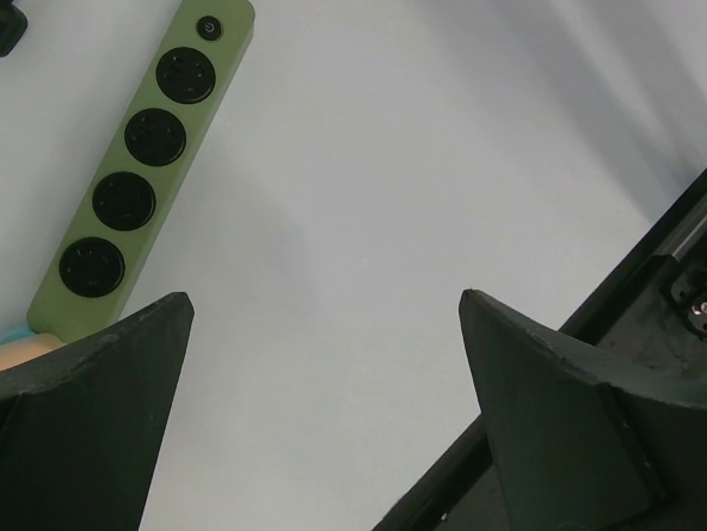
fingertip-to-green power strip near (x=98, y=262) lateral offset	0.141 meters left
fingers to the green power strip near (x=98, y=262) forward along the approach axis	0.095 meters
